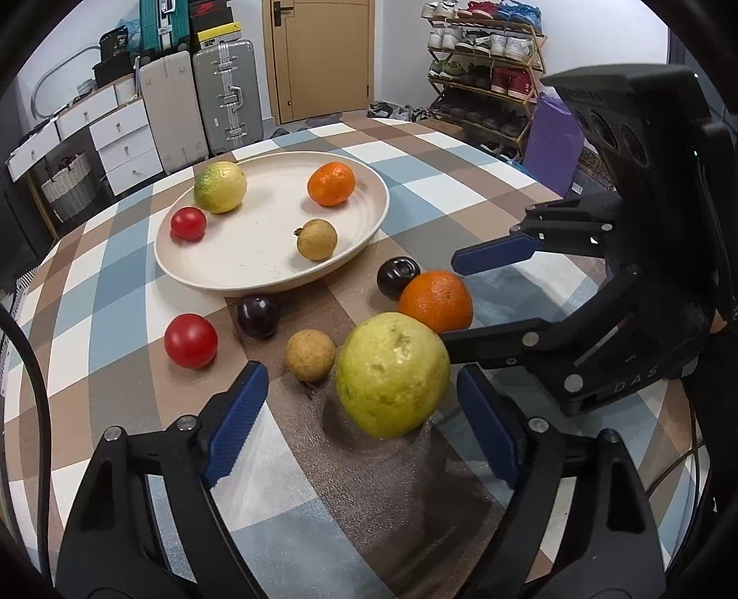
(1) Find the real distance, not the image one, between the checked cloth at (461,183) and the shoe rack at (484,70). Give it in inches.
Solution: 57.4 inches
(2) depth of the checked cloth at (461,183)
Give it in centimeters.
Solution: 28.8 centimeters
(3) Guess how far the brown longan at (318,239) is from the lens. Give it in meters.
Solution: 0.179 meters
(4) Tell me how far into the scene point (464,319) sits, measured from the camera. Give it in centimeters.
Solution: 13.7 centimeters
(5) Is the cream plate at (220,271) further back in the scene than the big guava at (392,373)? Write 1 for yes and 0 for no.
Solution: 1
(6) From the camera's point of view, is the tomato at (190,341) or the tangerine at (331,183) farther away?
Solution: The tangerine
